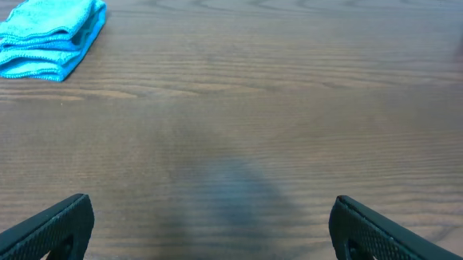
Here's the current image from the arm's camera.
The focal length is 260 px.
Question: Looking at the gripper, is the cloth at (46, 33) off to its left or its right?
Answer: Left

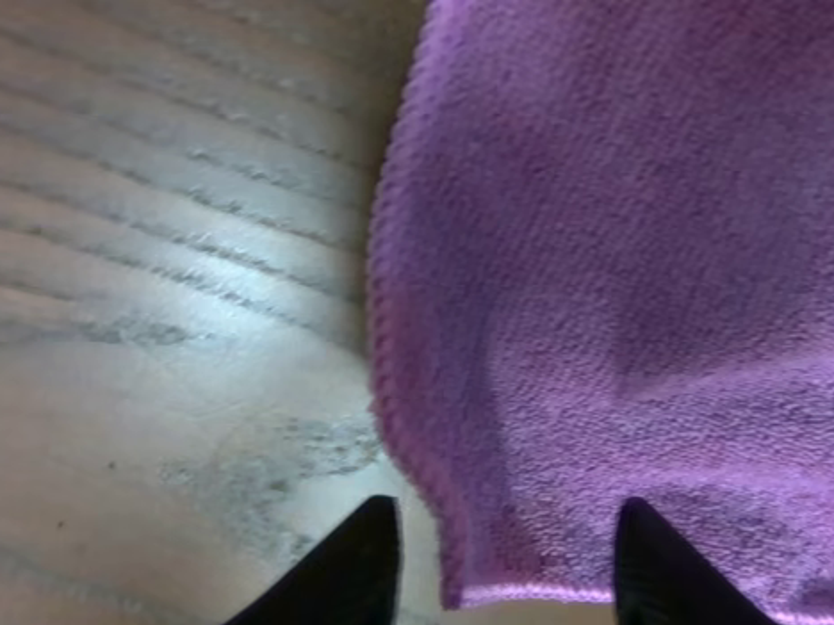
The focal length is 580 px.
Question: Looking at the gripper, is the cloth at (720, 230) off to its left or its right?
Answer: Right

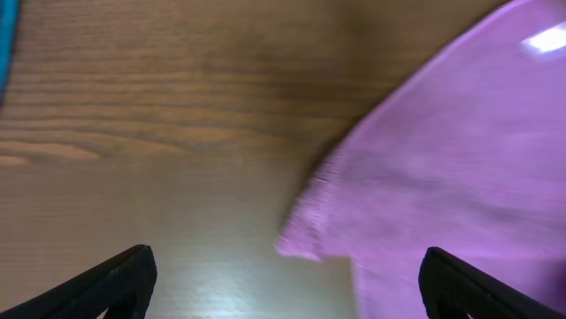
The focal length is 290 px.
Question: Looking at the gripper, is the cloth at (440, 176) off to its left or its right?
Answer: Right

